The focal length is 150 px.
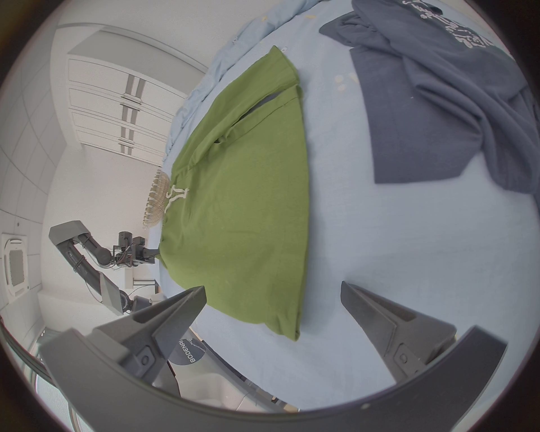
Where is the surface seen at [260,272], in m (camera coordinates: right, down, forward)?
(-0.008, 0.050, 0.124)

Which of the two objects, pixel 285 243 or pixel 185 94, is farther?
pixel 185 94

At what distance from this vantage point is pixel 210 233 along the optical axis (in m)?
0.197

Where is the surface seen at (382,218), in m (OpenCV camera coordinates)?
(0.074, 0.001, 0.080)

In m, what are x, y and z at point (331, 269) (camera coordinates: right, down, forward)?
(0.045, 0.039, 0.097)

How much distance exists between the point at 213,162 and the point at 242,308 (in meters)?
0.238

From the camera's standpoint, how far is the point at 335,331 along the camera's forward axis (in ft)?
0.275

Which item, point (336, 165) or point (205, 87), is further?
point (205, 87)

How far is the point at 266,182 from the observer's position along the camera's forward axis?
15.0 centimetres

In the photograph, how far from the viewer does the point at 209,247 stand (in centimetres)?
19.1

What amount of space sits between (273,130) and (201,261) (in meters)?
0.197

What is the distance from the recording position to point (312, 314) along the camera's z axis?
0.323 feet

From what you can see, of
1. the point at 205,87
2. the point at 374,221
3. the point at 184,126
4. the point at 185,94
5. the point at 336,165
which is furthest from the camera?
the point at 185,94

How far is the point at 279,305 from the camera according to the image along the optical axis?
0.348 ft

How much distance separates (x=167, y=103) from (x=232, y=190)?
1651 mm

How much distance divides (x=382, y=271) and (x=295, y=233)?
7.0cm

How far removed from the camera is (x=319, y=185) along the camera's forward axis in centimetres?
11.5

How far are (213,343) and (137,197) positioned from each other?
3.809 meters

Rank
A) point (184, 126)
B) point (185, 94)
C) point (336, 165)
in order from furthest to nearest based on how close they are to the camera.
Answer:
point (185, 94)
point (184, 126)
point (336, 165)

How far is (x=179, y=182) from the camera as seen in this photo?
1.099 ft

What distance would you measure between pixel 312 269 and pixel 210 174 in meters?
0.227

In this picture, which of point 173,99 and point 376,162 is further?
point 173,99

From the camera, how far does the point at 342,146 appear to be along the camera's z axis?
4.19 inches
